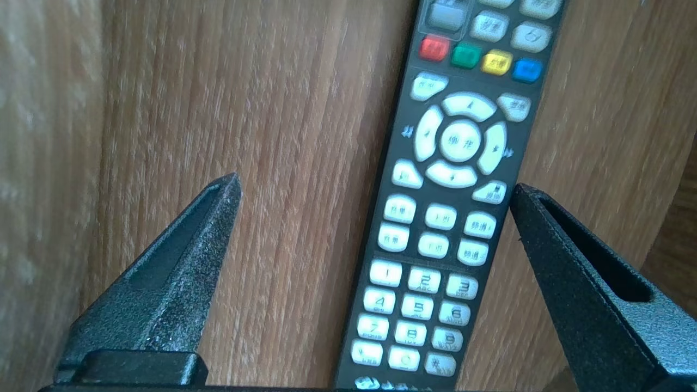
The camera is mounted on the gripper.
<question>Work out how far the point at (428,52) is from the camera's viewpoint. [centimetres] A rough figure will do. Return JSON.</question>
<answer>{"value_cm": 12}</answer>
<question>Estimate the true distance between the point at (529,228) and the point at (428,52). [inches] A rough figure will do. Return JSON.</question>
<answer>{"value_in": 3}</answer>
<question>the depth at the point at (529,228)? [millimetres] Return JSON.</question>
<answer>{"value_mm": 108}</answer>
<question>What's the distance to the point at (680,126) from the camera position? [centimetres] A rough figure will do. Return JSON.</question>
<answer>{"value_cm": 14}</answer>
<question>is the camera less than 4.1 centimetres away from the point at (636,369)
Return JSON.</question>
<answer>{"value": false}</answer>
